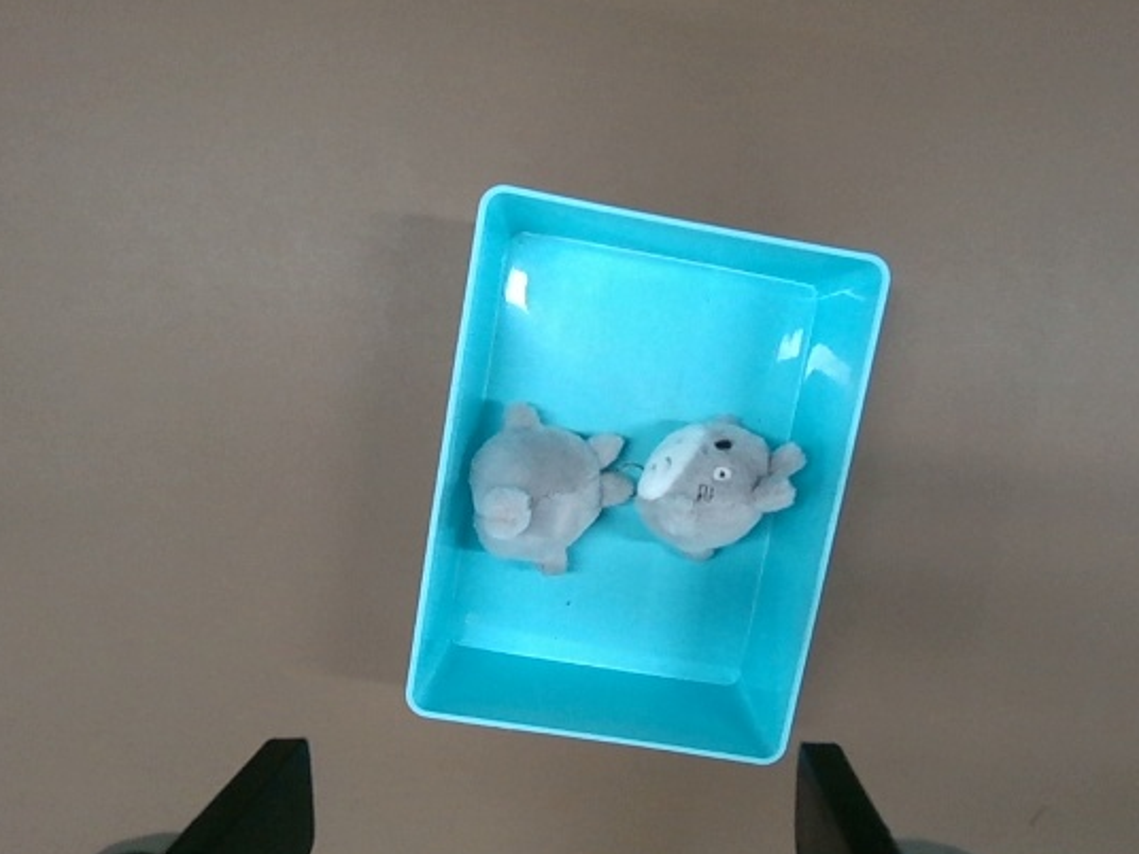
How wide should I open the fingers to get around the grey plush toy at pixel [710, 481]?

9.1 centimeters

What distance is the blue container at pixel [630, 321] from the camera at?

57.9 centimeters

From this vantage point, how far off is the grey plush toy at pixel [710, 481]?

52.5 centimeters

